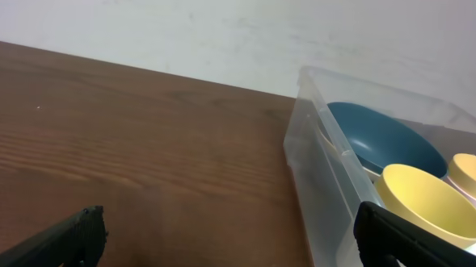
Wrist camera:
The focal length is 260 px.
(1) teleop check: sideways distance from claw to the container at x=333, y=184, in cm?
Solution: right 10.4 cm
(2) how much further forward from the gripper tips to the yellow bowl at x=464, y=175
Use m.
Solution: 0.166 m
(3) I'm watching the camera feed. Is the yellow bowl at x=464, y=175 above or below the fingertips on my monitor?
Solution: above
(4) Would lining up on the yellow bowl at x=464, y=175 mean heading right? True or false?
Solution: true
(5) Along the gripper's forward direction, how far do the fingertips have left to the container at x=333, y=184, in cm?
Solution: 12.9 cm
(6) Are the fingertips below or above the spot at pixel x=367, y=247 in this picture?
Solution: above
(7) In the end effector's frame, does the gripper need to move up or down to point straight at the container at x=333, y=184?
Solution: down
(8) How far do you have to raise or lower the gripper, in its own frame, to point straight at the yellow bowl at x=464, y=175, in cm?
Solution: down 10.7 cm
